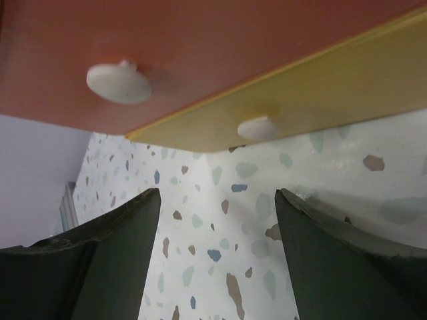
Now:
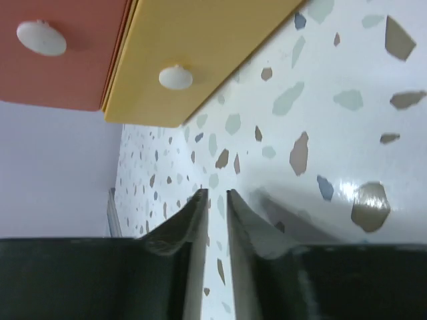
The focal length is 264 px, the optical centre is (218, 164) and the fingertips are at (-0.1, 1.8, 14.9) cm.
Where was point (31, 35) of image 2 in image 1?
[110, 84]
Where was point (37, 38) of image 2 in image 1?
[118, 88]
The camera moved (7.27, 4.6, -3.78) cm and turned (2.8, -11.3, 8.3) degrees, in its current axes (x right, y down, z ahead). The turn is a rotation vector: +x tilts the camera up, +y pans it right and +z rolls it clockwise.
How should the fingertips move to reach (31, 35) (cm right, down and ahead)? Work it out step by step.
Match in image 1: (110, 84)
Lens distortion: small
With the camera's turn undone = (110, 84) rotated by (-2.8, 11.3, -8.3) degrees = (159, 114)
Parallax in x = 159 - 31 = 128 px
Pixels from centre = 159 - 218 = -59 px
Depth = (focal length × move right - pixels from centre × move ahead) / parallax = (264 × 7.27 - (-59) × (-3.78)) / 128 = (1919.28 - 223.02) / 128 = 1696.26 / 128 = 13.3 cm
Right of the camera ≈ -9.6 cm
Down from the camera ≈ -6.6 cm
Offset = (right, down, depth) - fingertips = (-9.6, -6.6, 13.3) - (-0.1, 1.8, 14.9) = (-9.5, -8.4, -1.6) cm
If I closed now, would that point be between the fingertips? no
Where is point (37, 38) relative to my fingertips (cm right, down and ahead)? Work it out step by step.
Match in image 1: (118, 88)
Lens distortion: small
With the camera's turn undone = (118, 88) rotated by (-2.8, 11.3, -8.3) degrees = (167, 116)
Parallax in x = 167 - 37 = 130 px
Pixels from centre = 167 - 218 = -51 px
Depth = (focal length × move right - pixels from centre × move ahead) / parallax = (264 × 7.27 - (-51) × (-3.78)) / 130 = (1919.28 - 192.78) / 130 = 1726.5 / 130 = 13.3 cm
Right of the camera ≈ -9.3 cm
Down from the camera ≈ -6.5 cm
Offset = (right, down, depth) - fingertips = (-9.3, -6.5, 13.3) - (-0.1, 1.8, 14.9) = (-9.2, -8.3, -1.6) cm
If I closed now, would that point be between the fingertips? no
